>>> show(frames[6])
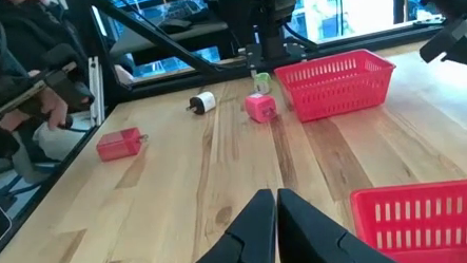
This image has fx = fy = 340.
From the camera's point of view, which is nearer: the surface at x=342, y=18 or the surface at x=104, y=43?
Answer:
The surface at x=104, y=43, I think.
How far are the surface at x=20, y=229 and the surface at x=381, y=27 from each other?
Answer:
The distance is about 798 millimetres.
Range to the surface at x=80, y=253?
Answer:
That's 343 millimetres.
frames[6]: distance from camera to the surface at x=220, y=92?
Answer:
690 millimetres.
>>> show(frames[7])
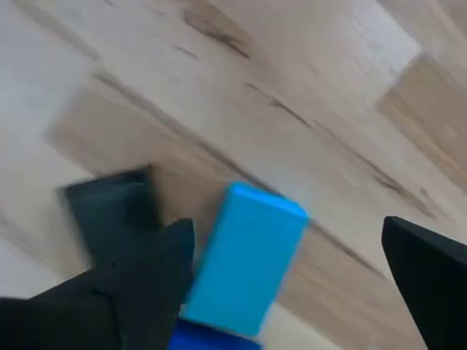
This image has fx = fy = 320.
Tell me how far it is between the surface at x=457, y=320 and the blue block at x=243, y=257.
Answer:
Around 81 millimetres.
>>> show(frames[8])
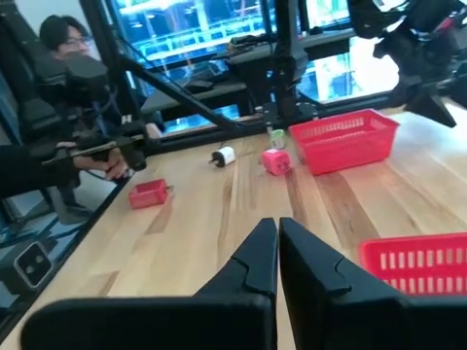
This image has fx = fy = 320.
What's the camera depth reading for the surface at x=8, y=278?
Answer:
370 millimetres, roughly.
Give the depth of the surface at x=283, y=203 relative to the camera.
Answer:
446 millimetres or so.
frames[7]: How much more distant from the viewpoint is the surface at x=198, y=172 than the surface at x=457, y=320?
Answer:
75 millimetres.
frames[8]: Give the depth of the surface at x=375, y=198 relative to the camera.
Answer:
Approximately 402 millimetres.
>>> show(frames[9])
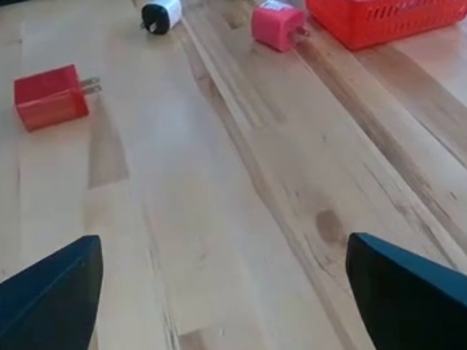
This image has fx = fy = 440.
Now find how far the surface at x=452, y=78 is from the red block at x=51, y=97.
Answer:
Somewhere around 340 millimetres.
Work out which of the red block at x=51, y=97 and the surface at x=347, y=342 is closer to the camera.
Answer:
That would be the surface at x=347, y=342.
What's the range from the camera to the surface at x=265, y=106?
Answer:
Around 370 millimetres.
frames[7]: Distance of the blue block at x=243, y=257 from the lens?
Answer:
Depth: 133 millimetres.
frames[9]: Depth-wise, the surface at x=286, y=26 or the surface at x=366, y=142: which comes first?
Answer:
The surface at x=366, y=142, by the look of it.
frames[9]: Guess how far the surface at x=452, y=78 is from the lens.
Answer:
Approximately 386 millimetres.
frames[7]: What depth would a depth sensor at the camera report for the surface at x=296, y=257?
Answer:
Maybe 149 millimetres.
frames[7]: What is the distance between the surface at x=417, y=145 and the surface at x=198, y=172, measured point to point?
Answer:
100 millimetres or so.
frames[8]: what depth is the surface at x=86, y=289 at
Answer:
Somewhere near 376 millimetres.
